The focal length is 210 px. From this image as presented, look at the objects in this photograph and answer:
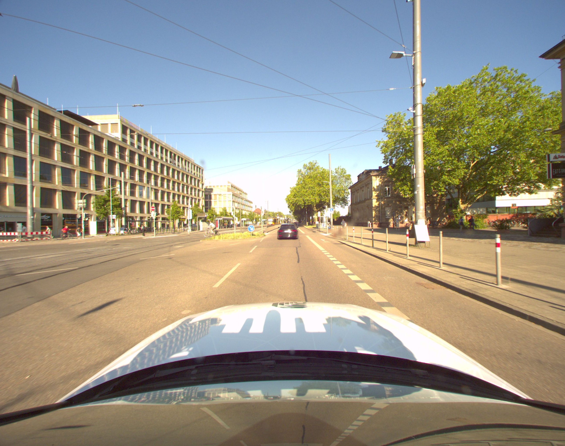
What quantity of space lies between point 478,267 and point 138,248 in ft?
56.9

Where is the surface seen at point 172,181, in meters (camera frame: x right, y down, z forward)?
(-34.52, -12.11, 64.23)

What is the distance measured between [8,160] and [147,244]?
94.0 ft

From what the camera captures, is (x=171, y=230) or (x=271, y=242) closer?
(x=271, y=242)

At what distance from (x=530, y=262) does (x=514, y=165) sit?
25433 mm

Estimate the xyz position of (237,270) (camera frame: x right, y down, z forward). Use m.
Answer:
(-1.59, 1.58, 6.91)

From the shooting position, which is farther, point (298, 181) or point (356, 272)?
point (298, 181)

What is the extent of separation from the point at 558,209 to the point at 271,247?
1787cm

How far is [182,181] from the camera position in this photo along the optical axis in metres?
70.0

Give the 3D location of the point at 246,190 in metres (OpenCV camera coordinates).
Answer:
(-6.96, -5.40, 37.11)

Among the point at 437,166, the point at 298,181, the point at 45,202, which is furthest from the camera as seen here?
the point at 298,181

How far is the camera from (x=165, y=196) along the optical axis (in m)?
60.1

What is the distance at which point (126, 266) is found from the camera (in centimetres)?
765

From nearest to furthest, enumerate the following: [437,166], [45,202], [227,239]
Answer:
[227,239] < [437,166] < [45,202]

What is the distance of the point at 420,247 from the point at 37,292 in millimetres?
13575

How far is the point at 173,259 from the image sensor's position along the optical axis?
357 inches

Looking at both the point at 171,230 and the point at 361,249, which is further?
the point at 171,230

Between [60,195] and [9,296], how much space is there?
137 ft

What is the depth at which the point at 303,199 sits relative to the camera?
185 ft

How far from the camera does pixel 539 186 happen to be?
31999 mm

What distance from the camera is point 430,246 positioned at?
35.6ft

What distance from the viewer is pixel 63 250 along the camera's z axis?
521 inches

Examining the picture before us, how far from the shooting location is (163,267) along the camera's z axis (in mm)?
7621
